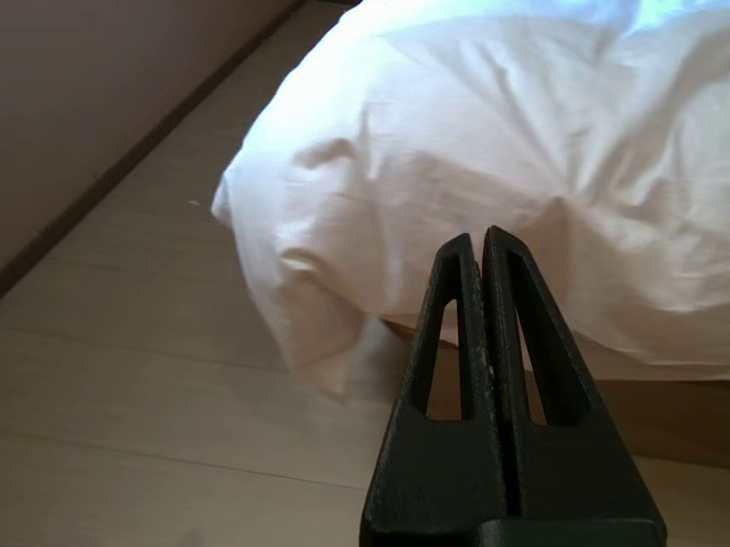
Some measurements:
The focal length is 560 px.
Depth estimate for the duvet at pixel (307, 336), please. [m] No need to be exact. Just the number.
0.66
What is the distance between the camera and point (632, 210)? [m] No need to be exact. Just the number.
0.50
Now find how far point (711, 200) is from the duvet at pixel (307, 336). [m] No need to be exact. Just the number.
0.44
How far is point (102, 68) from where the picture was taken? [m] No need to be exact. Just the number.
1.40
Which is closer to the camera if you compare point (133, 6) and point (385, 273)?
point (385, 273)
